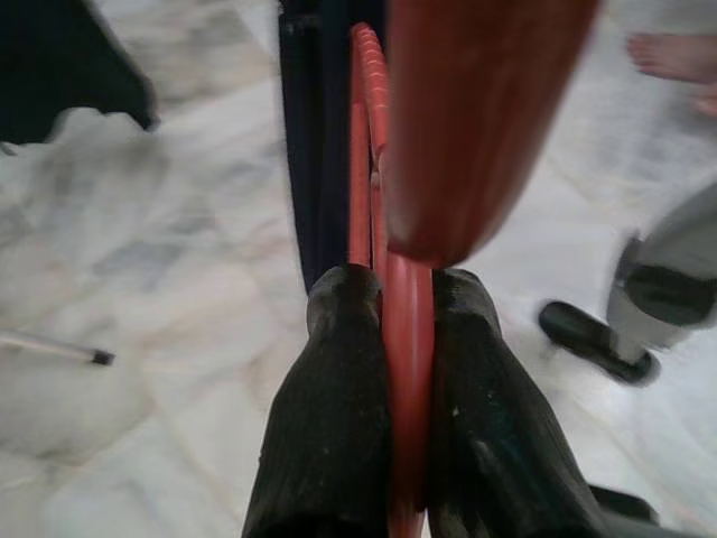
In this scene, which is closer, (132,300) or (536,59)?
(536,59)

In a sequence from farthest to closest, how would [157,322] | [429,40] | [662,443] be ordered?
1. [157,322]
2. [662,443]
3. [429,40]

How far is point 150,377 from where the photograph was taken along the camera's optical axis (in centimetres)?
79.8

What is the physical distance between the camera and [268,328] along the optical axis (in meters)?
0.803

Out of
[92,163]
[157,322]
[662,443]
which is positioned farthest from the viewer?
[92,163]

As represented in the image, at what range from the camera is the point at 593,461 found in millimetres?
681

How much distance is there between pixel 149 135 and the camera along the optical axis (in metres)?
0.940

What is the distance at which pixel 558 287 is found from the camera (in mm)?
761

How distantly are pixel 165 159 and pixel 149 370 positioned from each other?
0.427 meters

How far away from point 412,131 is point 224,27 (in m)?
1.124

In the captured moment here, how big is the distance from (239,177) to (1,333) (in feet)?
1.579

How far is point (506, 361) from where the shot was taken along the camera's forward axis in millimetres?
64

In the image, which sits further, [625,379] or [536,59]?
[625,379]

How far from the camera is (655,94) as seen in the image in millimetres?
878

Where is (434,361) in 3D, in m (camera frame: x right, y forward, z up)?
(0.011, 0.067, -0.013)

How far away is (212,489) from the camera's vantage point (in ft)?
2.350

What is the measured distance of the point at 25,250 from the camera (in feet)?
2.897

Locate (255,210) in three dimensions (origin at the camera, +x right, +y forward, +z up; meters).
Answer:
(-0.199, 0.870, 0.123)

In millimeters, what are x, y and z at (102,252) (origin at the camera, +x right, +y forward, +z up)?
(-501, 867, 40)

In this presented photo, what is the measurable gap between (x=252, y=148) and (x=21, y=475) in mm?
732

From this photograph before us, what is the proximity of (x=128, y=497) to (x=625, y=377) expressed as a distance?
84.1 cm

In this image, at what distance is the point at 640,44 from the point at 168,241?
3.364 feet

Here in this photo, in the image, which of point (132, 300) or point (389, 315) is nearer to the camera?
point (389, 315)
